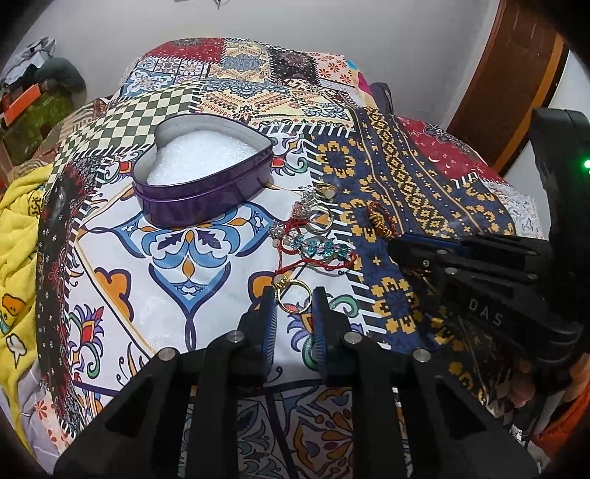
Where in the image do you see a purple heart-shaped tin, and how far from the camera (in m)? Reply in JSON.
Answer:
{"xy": [206, 199], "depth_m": 0.127}

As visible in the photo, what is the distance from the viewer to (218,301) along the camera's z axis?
0.11 m

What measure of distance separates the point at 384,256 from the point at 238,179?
11.3 centimetres

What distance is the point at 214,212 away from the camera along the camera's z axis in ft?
0.46

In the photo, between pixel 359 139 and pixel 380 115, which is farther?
pixel 380 115

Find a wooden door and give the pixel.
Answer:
(523, 74)

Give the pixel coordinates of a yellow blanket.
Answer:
(18, 228)

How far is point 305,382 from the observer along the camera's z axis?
91 mm

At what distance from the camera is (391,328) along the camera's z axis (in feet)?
0.39

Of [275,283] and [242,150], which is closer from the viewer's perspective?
[275,283]

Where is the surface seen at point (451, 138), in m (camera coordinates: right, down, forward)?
(0.219, -0.140, 0.242)

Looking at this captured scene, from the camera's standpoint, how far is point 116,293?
93mm

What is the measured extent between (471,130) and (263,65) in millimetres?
1855

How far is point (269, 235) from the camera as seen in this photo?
144 millimetres

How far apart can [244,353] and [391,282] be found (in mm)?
108

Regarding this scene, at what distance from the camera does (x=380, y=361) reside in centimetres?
6.4

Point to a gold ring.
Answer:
(293,296)

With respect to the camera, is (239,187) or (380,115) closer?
(239,187)

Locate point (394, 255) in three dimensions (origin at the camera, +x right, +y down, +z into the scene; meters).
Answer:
(0.071, 0.013, 0.153)

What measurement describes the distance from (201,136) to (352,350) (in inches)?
7.07

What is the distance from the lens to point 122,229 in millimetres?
119
